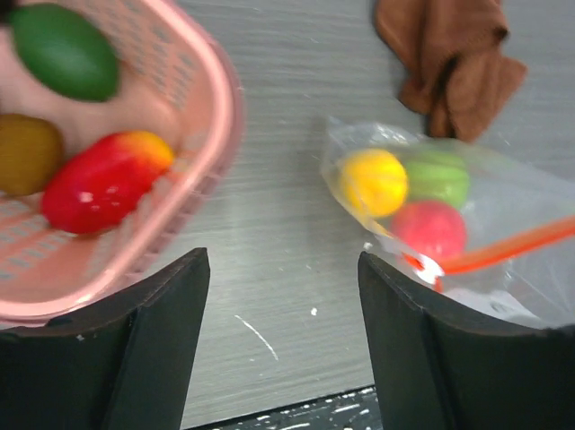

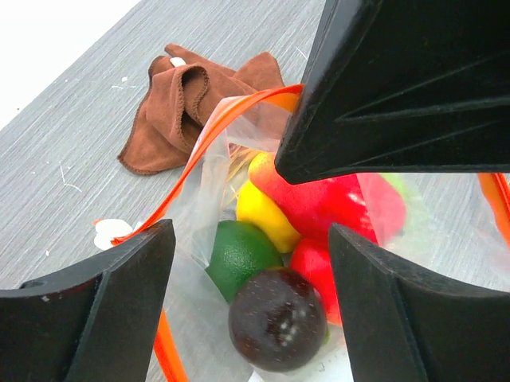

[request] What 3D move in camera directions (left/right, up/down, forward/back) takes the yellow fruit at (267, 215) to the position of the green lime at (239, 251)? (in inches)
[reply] Left 0.9 in; down 1.1 in; back 0.6 in
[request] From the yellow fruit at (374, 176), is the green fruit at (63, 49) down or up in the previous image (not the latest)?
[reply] Up
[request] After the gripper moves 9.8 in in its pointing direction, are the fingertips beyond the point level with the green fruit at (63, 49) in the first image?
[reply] Yes
